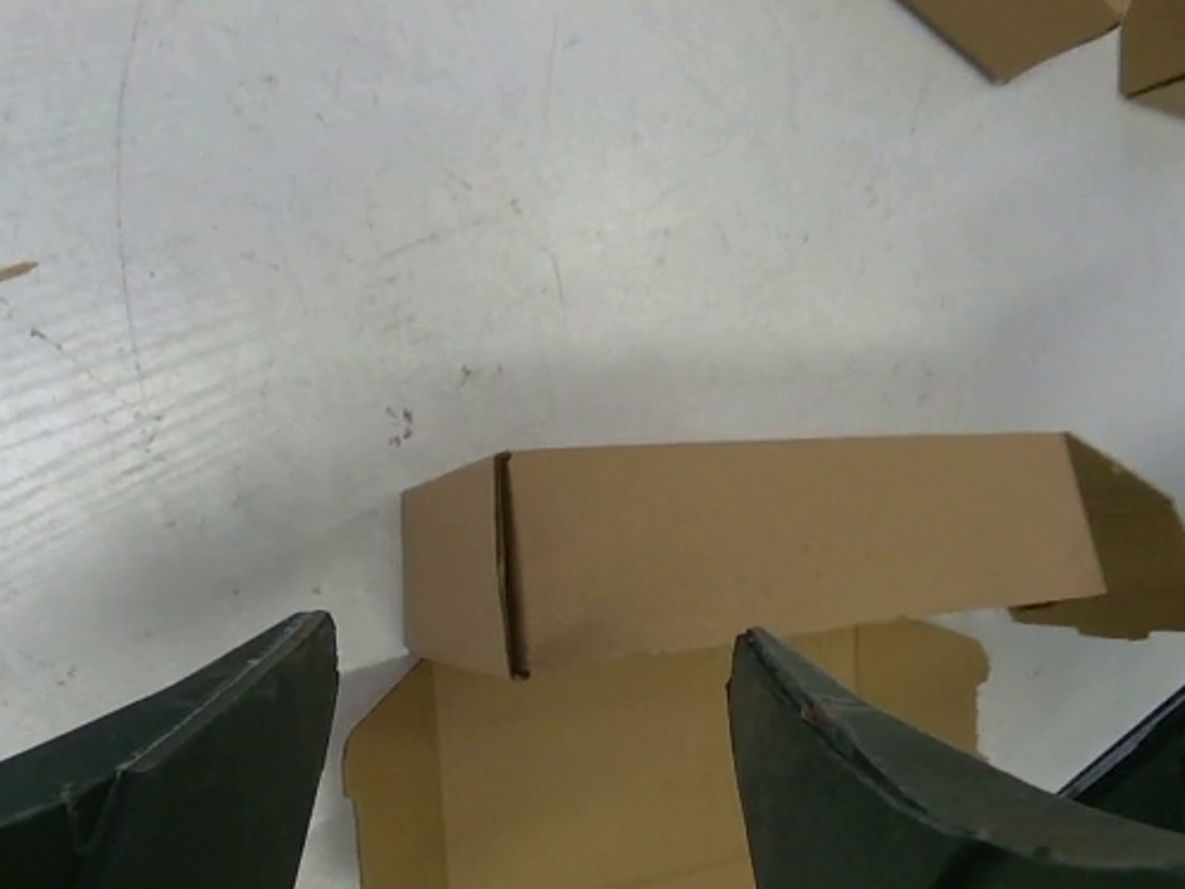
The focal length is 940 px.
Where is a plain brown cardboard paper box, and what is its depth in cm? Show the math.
Pixel: (551, 816)
Endpoints: (358, 819), (1180, 525)
Span in the image = √((1180 - 358)² + (819 - 525)²) = 873 px
Physical span ≈ 27.3 cm
Depth = focal length × physical span / span in the image = 940 × 27.3 / 873 = 29.4 cm
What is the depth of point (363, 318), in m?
0.282
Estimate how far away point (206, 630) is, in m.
0.268
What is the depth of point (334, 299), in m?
0.278
